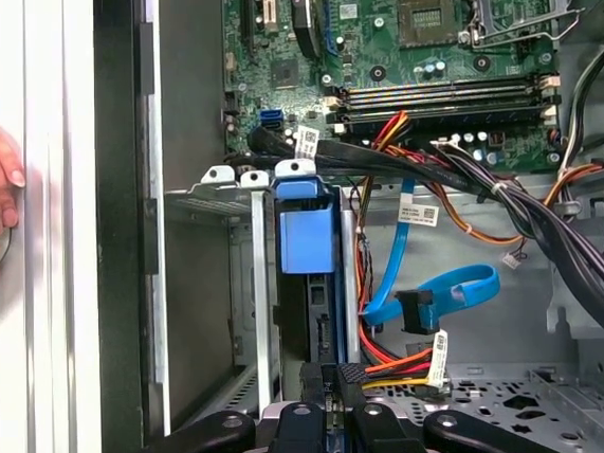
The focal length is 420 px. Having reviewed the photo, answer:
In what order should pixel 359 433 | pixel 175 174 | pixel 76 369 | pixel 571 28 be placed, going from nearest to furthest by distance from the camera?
1. pixel 359 433
2. pixel 175 174
3. pixel 571 28
4. pixel 76 369

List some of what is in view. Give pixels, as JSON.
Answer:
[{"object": "power plug", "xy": [328, 385]}, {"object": "blue ribbon cable", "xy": [444, 292]}]

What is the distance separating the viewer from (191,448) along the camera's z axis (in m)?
0.095

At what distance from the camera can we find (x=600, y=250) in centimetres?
22.4

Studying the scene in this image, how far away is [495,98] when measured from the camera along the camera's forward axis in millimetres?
290

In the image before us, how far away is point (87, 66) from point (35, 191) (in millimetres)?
122

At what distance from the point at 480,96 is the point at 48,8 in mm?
386

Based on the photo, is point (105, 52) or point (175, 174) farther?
point (175, 174)

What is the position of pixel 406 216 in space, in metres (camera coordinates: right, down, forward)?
(0.067, -0.006, 0.268)

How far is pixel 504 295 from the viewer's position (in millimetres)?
310

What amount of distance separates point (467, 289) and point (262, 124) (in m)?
0.196

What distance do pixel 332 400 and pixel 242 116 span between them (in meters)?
0.240

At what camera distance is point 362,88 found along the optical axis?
12.36 inches

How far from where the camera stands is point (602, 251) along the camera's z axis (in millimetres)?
223

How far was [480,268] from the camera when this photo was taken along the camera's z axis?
197 mm

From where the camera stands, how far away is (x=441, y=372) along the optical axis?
0.596ft

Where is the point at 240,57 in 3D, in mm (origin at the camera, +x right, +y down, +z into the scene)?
(-48, -133, 329)

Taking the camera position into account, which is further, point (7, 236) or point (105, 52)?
point (7, 236)
